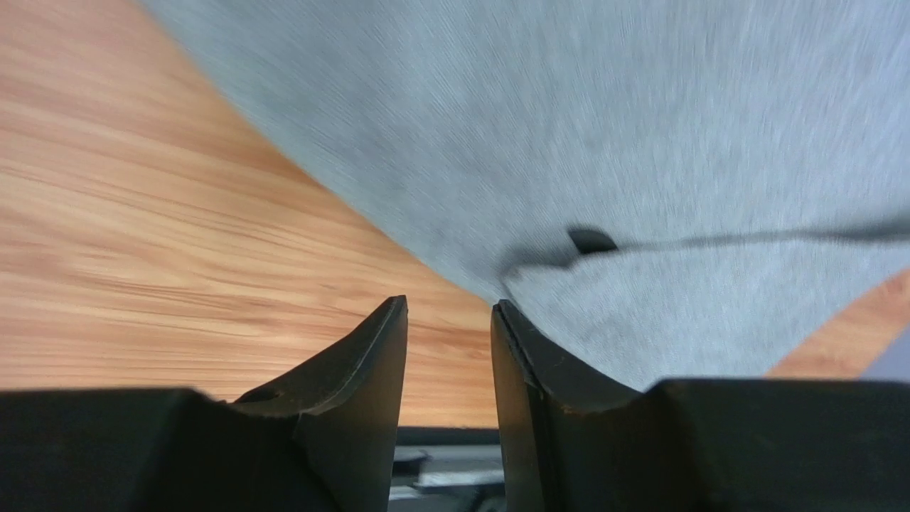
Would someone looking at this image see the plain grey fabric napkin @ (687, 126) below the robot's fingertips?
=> No.
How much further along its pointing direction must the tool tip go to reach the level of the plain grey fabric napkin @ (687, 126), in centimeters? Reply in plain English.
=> Looking down the gripper's axis, the fingertips are behind the plain grey fabric napkin @ (687, 126) by 10 centimeters.
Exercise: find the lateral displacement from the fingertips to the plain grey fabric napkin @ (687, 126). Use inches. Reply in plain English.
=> The side-to-side move that centers the gripper on the plain grey fabric napkin @ (687, 126) is 4 inches right.
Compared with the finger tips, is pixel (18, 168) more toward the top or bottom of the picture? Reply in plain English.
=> Pixel (18, 168) is nearer the top of the picture than the finger tips.
